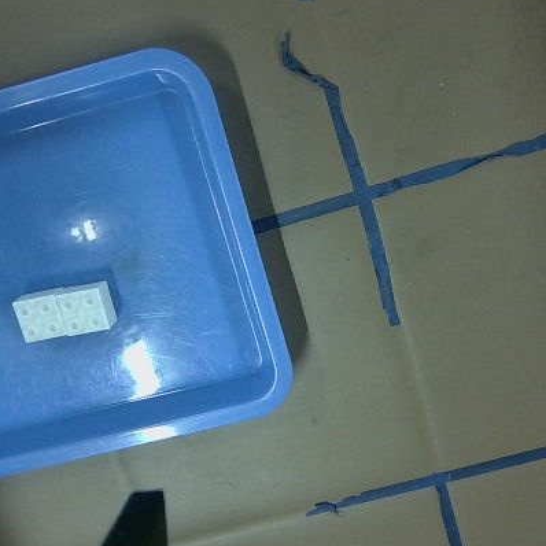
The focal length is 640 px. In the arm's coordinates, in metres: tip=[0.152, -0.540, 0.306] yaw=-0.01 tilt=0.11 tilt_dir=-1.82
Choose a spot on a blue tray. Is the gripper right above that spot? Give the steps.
Blue tray: at (88, 174)
Where the gripper would land: (336, 258)
Offset right in the picture ≈ -0.175 m
Offset up in the picture ≈ 0.064 m
Picture right, in the arm's axes = (cos(yaw), sin(yaw)) = (cos(-0.01), sin(-0.01)) = (1.000, -0.010)
Picture up, in the arm's axes = (-sin(yaw), cos(yaw)) = (0.010, 1.000)
Move = offset right × picture right + offset up × picture up = -0.175 × (1.000, -0.010) + 0.064 × (0.010, 1.000) = (-0.174, 0.066) m
Target = tip + move = (0.152, -0.540) + (-0.174, 0.066) = (-0.022, -0.474) m
Distance to move = √((-0.174)² + 0.066²) = 0.186 m
Lined up (within 0.02 m)? 0.186 ≥ 0.02, so no
